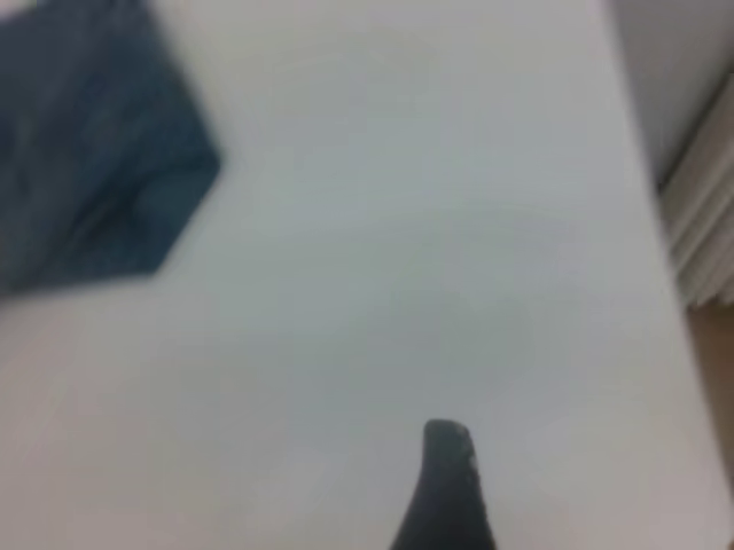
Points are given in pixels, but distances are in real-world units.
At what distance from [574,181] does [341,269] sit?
0.166m

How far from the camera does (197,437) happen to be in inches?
16.23

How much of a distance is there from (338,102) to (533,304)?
0.678 feet

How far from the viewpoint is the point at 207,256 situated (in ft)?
1.528

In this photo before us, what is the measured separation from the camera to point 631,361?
40.9cm

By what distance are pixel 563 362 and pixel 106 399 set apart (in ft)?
0.906

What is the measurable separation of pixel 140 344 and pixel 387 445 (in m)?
0.168

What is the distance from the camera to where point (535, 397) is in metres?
0.408

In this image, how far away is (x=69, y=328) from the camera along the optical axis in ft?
1.476

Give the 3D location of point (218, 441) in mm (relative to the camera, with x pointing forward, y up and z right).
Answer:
(410, -94, -84)

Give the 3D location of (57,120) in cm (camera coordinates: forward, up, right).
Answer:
(51.2, 11.7, -22.0)

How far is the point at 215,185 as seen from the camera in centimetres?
48.8

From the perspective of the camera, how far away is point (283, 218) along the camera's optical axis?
474 millimetres

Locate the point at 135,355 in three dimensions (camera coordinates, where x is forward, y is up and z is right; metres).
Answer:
(0.438, -0.047, -0.141)

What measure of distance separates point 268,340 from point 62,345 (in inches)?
5.18

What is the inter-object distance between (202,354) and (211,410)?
0.122 ft

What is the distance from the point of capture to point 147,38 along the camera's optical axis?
0.544 meters

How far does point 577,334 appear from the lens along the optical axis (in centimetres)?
42.2
